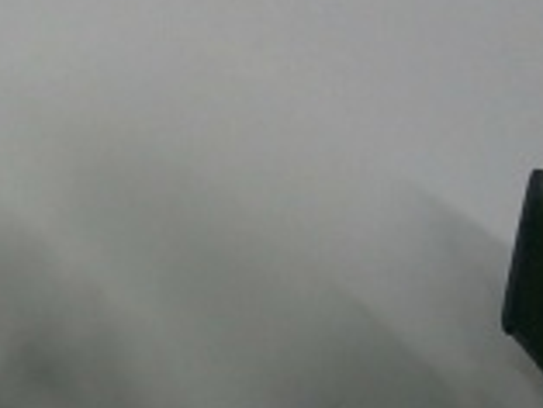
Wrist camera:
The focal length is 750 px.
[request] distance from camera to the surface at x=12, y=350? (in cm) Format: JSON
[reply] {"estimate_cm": 11.8}
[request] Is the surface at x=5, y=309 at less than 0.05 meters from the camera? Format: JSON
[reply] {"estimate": false}
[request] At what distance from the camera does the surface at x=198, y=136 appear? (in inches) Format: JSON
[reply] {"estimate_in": 5.7}
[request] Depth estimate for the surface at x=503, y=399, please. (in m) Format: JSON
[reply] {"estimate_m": 0.129}
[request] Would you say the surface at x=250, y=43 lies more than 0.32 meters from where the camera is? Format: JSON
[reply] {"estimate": false}
